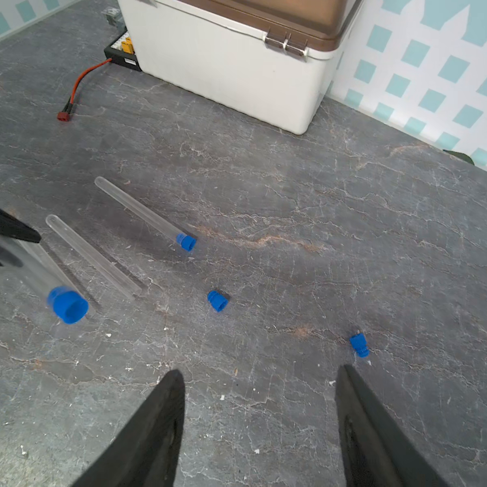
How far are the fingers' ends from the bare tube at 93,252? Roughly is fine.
302 mm
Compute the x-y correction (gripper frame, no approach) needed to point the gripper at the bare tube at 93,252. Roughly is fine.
196 mm left, 73 mm down
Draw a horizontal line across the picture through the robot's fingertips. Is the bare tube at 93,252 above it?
yes
